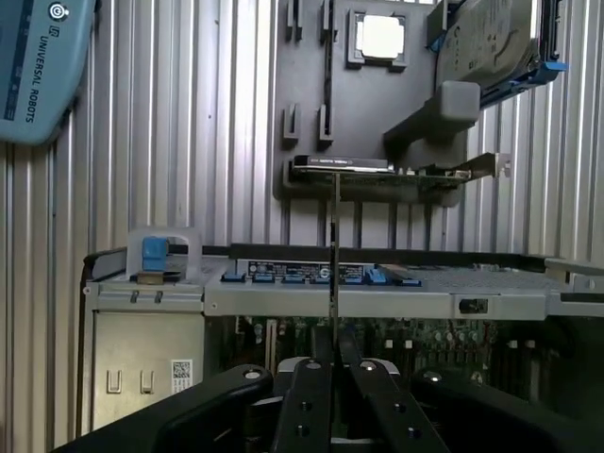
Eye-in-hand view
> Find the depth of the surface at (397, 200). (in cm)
About 40.6 centimeters.
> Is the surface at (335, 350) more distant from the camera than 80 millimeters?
Yes.
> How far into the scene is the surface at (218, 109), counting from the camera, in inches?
About 15.3 inches.
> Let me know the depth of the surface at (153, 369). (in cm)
About 22.9 centimeters.
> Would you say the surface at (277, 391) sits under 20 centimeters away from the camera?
Yes.
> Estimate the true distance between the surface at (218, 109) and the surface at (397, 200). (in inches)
About 8.5 inches.
